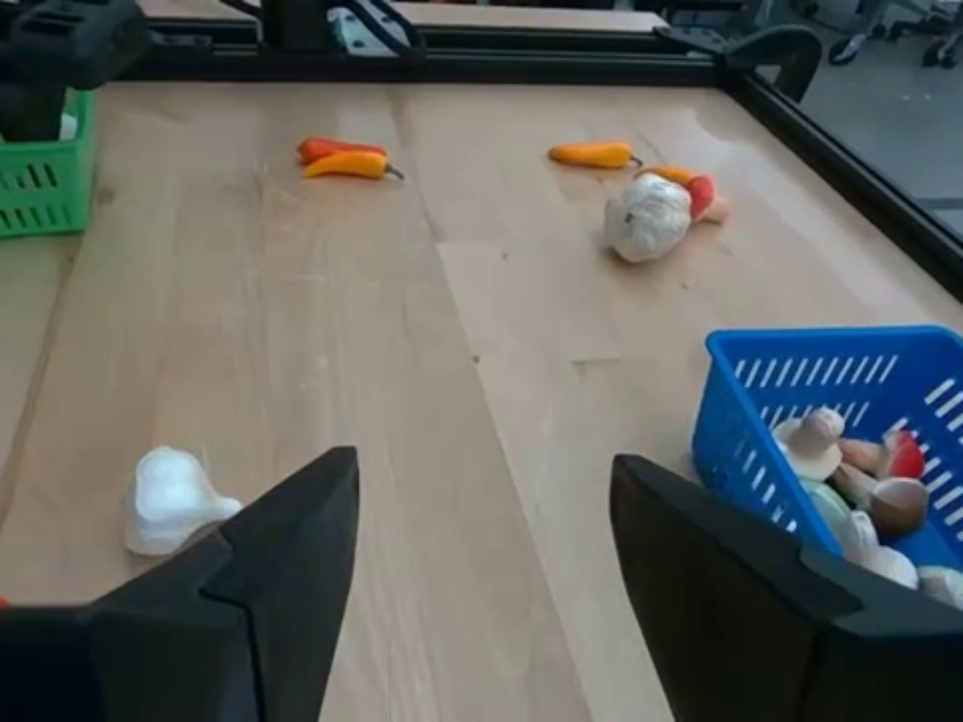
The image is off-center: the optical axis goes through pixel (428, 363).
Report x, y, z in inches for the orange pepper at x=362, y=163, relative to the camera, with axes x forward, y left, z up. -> (15.8, 1.7, 4.9)
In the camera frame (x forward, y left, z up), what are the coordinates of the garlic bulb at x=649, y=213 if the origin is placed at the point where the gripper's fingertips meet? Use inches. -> (9.3, -4.1, 3.9)
